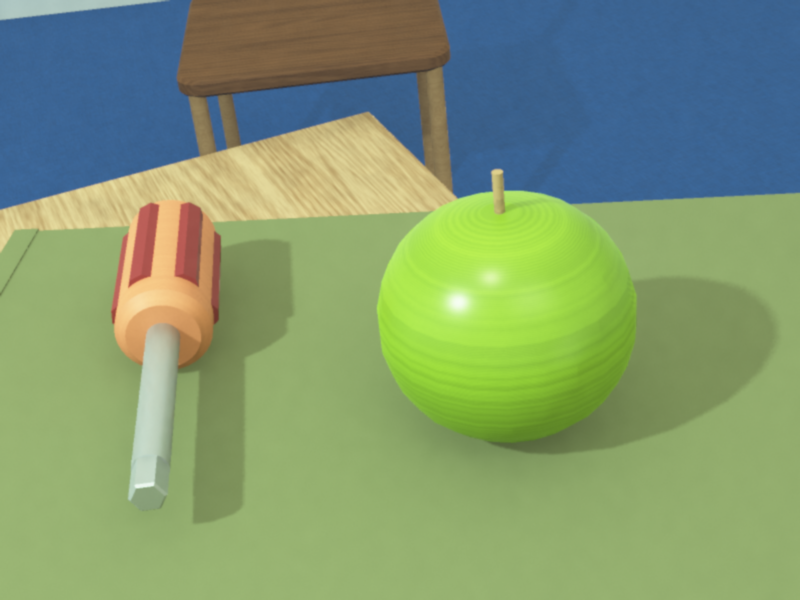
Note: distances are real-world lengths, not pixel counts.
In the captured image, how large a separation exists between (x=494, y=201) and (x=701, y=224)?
0.393 feet

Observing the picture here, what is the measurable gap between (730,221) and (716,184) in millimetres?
2293

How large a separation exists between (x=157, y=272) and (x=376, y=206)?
72.1 centimetres

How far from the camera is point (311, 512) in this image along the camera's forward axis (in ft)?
1.02

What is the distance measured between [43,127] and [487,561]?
302.8 centimetres

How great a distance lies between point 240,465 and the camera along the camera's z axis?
0.33 metres

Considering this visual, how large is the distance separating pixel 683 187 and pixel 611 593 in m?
2.42

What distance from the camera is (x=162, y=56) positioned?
346.1 cm

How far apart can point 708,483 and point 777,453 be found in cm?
1.9

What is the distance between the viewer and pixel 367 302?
384mm

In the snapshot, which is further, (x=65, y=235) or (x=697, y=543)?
(x=65, y=235)

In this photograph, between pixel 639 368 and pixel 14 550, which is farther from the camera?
pixel 639 368

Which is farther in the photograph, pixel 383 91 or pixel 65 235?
pixel 383 91

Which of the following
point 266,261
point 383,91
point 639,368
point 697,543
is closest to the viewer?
point 697,543

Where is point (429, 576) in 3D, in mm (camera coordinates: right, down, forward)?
(6, 59, 290)

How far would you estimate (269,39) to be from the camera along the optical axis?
2.25 meters

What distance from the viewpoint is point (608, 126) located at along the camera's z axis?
288.3cm

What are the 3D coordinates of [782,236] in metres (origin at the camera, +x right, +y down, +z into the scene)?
(0.111, -0.018, 0.392)

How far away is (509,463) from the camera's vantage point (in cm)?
31.9

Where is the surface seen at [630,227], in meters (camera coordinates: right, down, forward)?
(0.069, -0.022, 0.404)

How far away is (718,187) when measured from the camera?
2.62 meters

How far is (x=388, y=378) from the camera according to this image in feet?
1.16

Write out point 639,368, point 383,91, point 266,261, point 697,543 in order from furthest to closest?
1. point 383,91
2. point 266,261
3. point 639,368
4. point 697,543
